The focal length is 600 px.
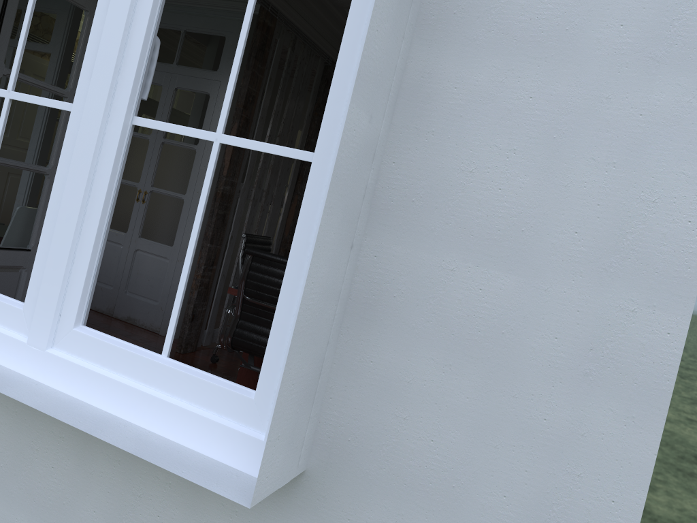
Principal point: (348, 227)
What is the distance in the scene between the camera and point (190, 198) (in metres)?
5.05

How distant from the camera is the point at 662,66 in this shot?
1.23 meters

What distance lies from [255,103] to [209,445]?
12.2 feet

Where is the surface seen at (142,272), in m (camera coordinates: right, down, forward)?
(-1.77, 0.39, 5.18)

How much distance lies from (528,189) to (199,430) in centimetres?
92

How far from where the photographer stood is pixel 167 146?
520 cm

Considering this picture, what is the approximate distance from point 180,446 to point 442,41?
1115 mm

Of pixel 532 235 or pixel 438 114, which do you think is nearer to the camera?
pixel 532 235

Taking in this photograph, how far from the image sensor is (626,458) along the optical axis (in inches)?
47.1

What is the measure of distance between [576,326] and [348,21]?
0.82 metres

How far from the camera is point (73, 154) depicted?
1590mm

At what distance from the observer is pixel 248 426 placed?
1360 millimetres

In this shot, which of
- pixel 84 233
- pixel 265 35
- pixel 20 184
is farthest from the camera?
pixel 265 35

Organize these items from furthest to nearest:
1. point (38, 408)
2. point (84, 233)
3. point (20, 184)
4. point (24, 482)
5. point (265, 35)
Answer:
point (265, 35)
point (20, 184)
point (24, 482)
point (84, 233)
point (38, 408)

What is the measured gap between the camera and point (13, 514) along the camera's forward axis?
1737 millimetres

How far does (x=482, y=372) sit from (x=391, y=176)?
0.49 m

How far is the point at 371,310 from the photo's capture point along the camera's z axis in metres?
1.41

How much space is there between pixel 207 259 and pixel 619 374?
150 inches

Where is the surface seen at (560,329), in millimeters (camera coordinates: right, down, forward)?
(443, 213, 1258)

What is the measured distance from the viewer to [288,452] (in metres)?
1.30

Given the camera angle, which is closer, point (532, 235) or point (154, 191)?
point (532, 235)

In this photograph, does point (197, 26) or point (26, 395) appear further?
point (197, 26)

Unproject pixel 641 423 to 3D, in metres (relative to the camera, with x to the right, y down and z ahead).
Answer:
(0.58, 0.39, 1.19)
